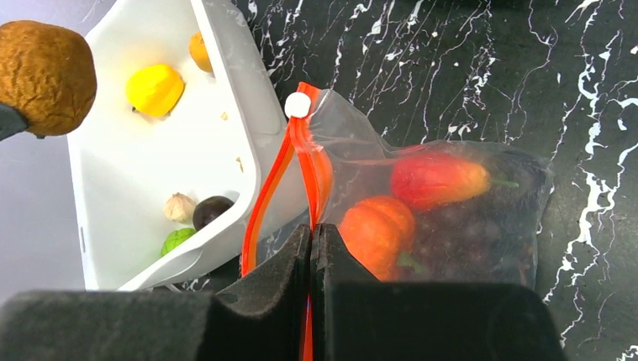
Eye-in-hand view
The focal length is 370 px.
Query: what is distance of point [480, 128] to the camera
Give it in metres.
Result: 0.372 metres.
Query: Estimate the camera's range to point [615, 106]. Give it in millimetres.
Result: 310 millimetres.
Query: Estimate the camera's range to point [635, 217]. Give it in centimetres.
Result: 29.0 centimetres.
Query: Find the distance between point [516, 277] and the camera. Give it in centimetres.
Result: 33.2 centimetres.
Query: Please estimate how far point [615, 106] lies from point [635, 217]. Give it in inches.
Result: 3.9 inches.
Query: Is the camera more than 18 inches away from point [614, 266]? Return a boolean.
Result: False
